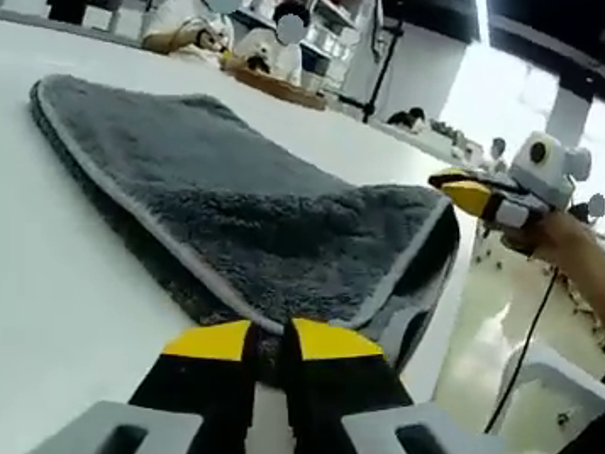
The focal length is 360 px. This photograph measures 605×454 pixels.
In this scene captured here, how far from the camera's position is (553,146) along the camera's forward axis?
308 millimetres

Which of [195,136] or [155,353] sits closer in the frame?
[155,353]

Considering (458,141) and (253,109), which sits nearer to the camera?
(253,109)

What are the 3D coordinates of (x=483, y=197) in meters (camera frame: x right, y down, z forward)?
(0.169, -0.021, 0.302)

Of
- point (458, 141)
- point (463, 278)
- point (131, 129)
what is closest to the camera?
point (131, 129)

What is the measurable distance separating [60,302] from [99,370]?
32 millimetres

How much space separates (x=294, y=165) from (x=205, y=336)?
293 millimetres

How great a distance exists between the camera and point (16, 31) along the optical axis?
0.559 m

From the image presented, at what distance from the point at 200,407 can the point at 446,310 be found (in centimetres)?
20.3

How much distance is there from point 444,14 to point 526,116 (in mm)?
2155

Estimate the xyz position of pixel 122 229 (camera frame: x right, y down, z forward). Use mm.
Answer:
(-91, 4, 166)

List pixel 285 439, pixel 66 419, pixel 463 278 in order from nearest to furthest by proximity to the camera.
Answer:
pixel 66 419
pixel 285 439
pixel 463 278

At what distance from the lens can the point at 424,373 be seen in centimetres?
15.9

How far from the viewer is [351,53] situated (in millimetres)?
4804

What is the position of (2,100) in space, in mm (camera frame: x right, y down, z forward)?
(-272, -102, 223)

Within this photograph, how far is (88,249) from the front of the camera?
139mm

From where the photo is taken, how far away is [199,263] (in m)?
0.141

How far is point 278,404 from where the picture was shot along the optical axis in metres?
0.115

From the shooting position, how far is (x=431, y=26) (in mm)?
5029

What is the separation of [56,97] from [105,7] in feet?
8.561

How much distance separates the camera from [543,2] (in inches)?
125.14

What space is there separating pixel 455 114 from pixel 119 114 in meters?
5.939

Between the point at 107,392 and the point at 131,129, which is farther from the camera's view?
the point at 131,129
